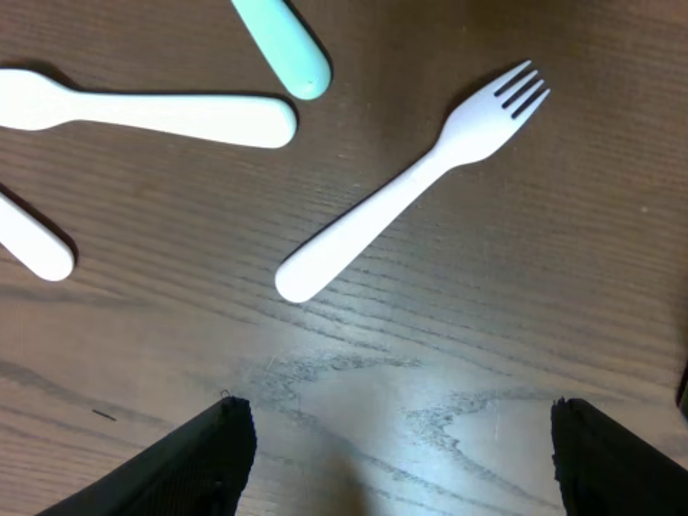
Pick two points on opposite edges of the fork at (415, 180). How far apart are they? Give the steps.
Actual size ≈ 15.7 cm
Opposite edges: (283, 294), (533, 80)
Size in the image = √((533 − 283)² + (294 − 80)²) = 329 px
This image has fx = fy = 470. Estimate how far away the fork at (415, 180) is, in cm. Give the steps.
Depth = focal length × actual size / size in the image = 470 × 15.7 / 329 = 22.4 cm
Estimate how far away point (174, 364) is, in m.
0.248
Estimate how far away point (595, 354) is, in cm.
24.0
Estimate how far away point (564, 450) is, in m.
0.090
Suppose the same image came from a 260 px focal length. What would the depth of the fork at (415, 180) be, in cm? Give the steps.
Depth = focal length × actual size / size in the image = 260 × 15.7 / 329 = 12.4 cm
